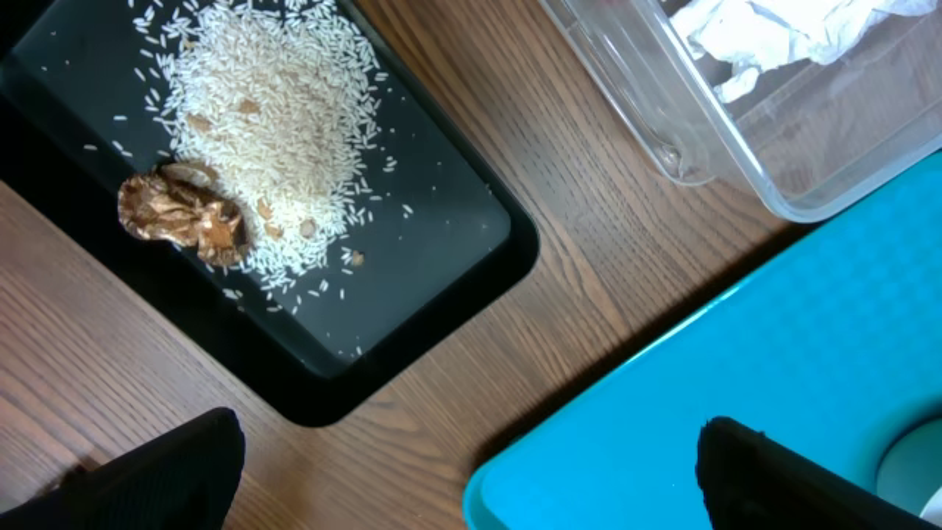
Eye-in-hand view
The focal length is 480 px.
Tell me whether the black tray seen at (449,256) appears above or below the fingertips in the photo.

Above.

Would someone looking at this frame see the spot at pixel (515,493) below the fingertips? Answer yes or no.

Yes.

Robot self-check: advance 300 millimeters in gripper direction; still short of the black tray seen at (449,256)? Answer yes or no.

No.

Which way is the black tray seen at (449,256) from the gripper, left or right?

left

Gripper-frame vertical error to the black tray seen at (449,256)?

Down by 52 millimeters.

